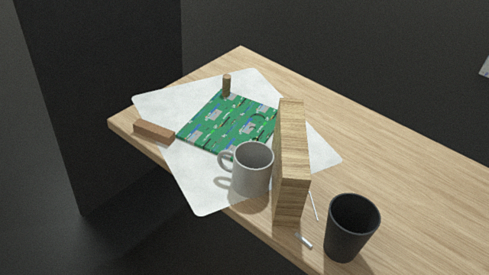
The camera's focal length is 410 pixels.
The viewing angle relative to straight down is 48 deg.
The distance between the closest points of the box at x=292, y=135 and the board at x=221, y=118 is 1.6 centimeters.
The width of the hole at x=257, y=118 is 3.8 centimeters.
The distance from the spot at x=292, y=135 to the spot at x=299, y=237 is 19.4 centimeters.
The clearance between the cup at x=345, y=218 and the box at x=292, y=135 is 4.1 centimeters.
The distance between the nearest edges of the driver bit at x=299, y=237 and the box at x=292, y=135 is 1.0 centimeters.
